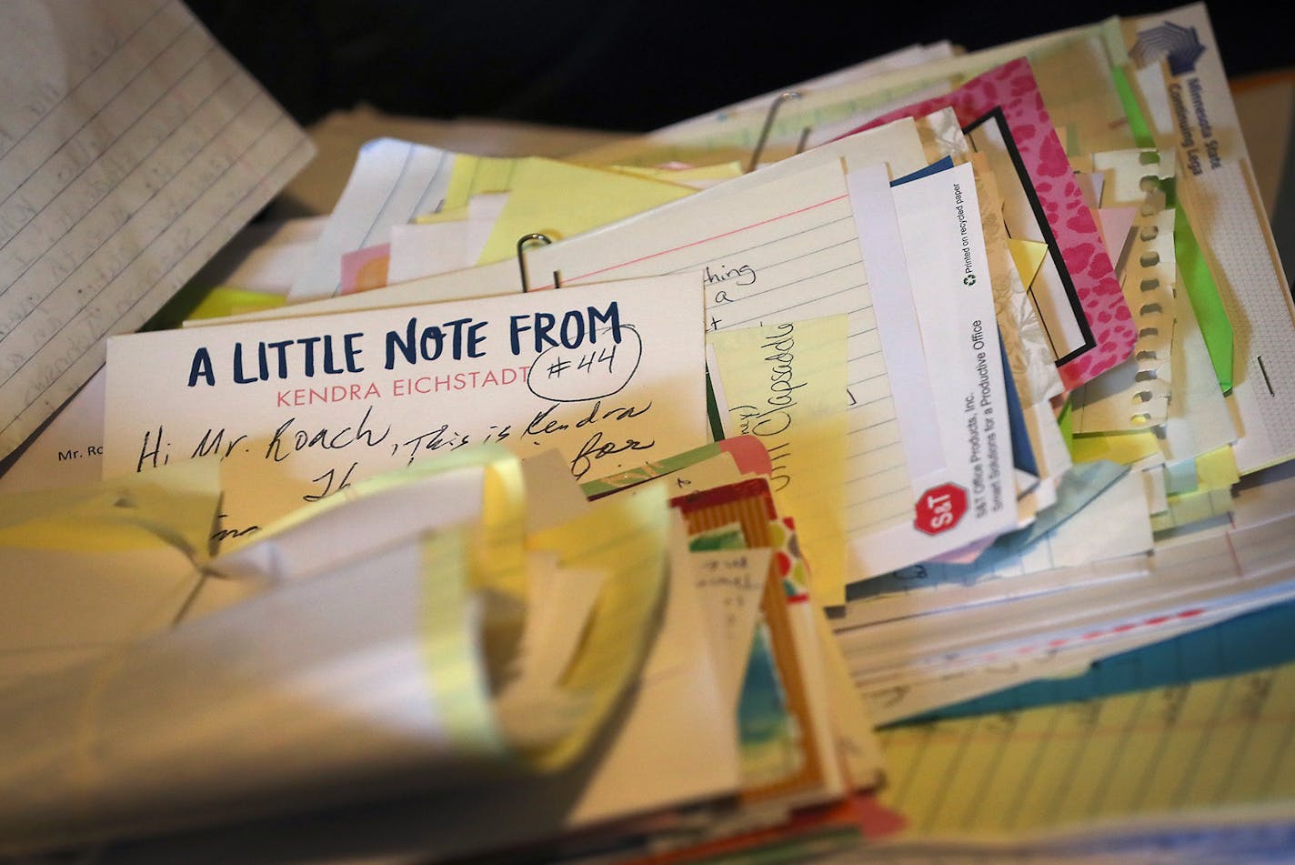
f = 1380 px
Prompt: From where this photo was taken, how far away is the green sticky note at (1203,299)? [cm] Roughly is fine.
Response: 35

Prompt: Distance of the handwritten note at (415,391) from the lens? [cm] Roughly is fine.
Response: 35

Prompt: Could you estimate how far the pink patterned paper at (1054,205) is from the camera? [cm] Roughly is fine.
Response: 35

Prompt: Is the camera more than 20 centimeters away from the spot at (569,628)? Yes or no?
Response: Yes.

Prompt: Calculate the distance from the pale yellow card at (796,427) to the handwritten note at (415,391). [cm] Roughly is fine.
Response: 10

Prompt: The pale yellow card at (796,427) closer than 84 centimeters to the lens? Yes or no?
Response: Yes.

